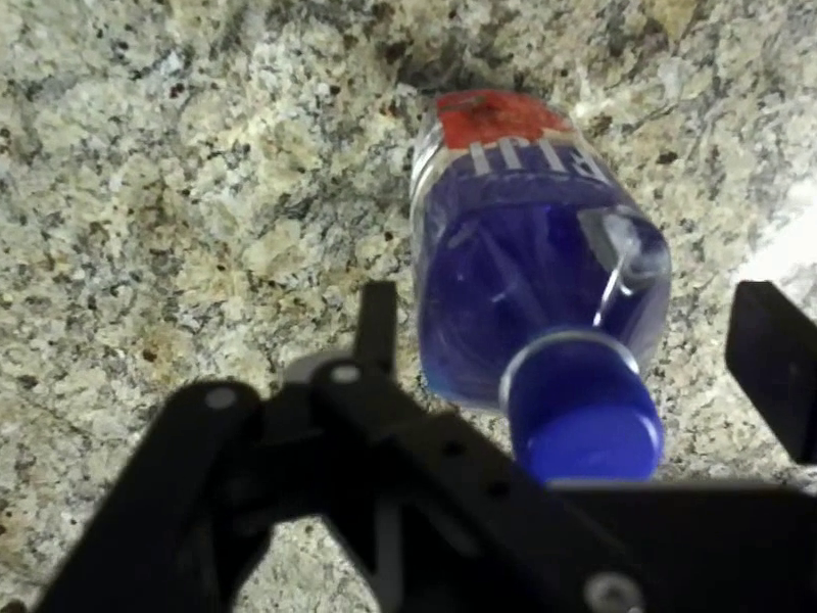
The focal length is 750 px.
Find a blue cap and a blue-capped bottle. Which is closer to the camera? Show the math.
Blue cap: at (580, 410), depth ≈ 14.7 cm
Blue-capped bottle: at (535, 241), depth ≈ 17.6 cm
Compare the depths: 14.7 < 17.6
Closer: blue cap
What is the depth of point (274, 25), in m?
0.28
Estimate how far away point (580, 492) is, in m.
0.10
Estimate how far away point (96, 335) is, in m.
0.34
